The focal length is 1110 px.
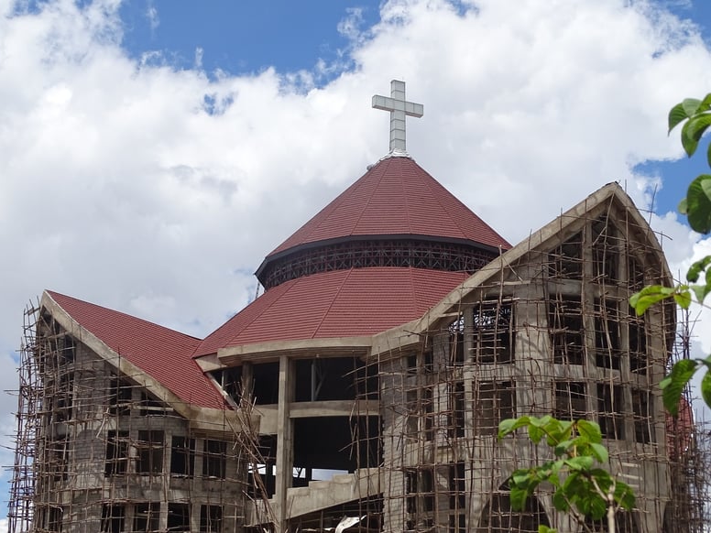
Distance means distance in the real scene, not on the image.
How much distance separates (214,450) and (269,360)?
11.5ft

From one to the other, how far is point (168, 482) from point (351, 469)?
10555 millimetres

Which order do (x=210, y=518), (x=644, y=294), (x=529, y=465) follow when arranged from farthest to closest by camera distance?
(x=210, y=518) > (x=529, y=465) > (x=644, y=294)

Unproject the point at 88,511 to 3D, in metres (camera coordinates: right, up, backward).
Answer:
(-8.49, -7.80, -35.28)

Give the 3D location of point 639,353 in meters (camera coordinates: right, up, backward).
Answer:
(8.50, -2.59, -33.13)

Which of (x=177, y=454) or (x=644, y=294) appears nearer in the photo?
(x=644, y=294)

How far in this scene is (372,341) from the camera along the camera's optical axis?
35.4m

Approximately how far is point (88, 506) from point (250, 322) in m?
8.75

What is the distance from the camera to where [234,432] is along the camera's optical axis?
121 ft

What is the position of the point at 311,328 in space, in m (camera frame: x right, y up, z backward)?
(-1.49, -2.08, -37.22)

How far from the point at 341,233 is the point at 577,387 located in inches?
478

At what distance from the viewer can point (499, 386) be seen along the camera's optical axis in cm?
3285

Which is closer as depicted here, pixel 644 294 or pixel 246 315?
pixel 644 294

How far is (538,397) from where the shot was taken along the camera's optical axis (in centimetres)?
3163

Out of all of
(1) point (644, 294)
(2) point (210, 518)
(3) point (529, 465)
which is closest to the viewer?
(1) point (644, 294)

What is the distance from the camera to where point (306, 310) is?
127 feet

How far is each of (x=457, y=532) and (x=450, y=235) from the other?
526 inches

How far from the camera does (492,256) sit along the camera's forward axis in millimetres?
42658

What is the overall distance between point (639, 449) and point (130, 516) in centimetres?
1578

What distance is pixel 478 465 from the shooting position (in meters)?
31.8

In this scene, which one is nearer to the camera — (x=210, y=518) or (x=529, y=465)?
(x=529, y=465)

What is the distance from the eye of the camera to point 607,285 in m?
33.5

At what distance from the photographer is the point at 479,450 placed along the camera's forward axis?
31.5 metres
